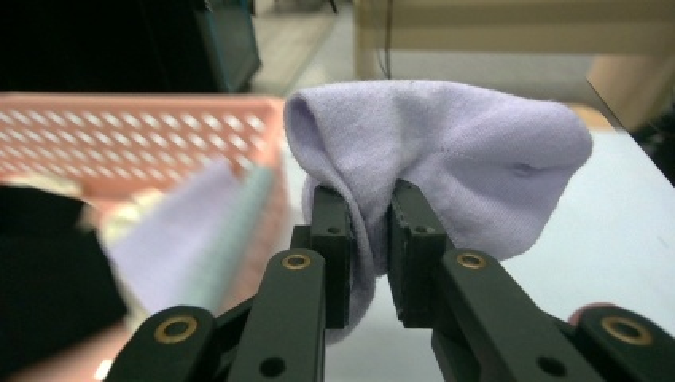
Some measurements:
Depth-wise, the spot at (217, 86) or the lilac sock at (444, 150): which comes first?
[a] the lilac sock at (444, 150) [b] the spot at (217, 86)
a

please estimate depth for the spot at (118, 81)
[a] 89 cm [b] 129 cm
b

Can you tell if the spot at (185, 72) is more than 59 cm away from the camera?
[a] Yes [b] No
a

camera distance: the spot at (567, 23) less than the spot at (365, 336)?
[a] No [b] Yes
a

